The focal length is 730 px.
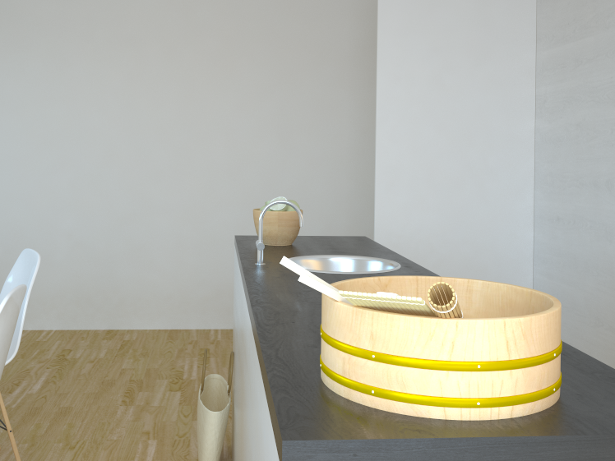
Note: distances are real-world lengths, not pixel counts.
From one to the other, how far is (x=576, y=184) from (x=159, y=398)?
2494 mm

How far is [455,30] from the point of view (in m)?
4.23

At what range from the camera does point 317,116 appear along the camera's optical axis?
5.53 metres

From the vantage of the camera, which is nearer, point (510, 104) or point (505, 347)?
point (505, 347)

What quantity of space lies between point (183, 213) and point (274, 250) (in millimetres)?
2796

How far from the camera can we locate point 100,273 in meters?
5.45

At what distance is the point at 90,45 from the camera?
207 inches

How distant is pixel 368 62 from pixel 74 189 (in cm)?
243

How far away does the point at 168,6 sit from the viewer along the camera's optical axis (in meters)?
5.31

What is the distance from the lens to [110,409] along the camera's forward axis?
3.82 m

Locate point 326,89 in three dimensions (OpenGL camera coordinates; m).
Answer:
(0.15, 1.08, -5.52)

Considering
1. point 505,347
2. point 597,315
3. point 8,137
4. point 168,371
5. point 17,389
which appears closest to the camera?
point 505,347

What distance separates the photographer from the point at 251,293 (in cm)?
192

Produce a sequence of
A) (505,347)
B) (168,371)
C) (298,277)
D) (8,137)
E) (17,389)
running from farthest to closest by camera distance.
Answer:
1. (8,137)
2. (168,371)
3. (17,389)
4. (298,277)
5. (505,347)

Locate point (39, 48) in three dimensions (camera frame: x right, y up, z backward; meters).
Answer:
(-1.99, 1.35, -5.22)

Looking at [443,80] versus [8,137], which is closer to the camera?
[443,80]

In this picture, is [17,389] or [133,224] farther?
[133,224]

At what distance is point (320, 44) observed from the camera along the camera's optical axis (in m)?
5.48

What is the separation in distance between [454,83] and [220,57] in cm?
195

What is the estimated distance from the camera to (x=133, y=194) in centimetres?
542

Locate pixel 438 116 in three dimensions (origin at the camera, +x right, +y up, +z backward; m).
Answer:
(0.77, 0.67, -4.27)

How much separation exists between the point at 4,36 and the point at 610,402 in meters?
5.15

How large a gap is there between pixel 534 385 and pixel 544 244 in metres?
3.37
